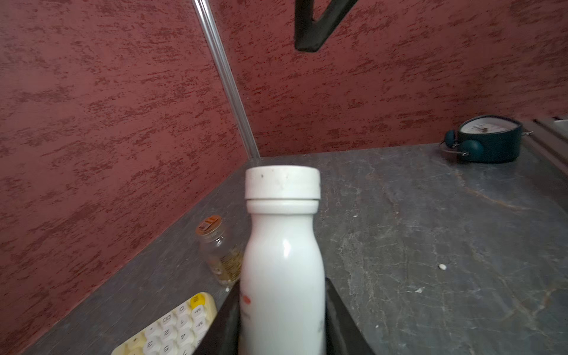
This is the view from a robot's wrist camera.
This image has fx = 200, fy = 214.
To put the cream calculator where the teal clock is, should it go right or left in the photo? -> Right
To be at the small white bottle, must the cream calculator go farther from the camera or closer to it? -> Closer
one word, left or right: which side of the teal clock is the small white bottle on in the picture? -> Left
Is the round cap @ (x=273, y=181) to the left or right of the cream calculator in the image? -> Right
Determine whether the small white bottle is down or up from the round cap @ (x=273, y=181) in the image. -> Down
